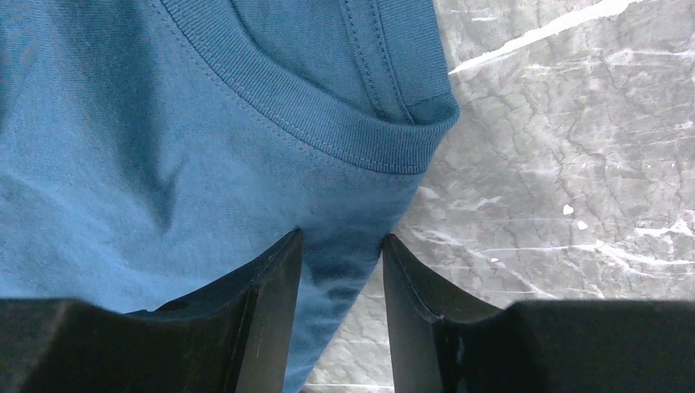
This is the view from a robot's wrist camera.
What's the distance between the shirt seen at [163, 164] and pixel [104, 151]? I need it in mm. 19 mm.
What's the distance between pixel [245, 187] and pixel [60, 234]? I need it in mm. 84 mm.
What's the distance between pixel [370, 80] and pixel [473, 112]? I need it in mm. 37 mm.
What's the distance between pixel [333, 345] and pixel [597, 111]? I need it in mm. 160 mm.
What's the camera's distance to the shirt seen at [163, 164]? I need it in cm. 13 cm.
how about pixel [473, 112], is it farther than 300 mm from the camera No.
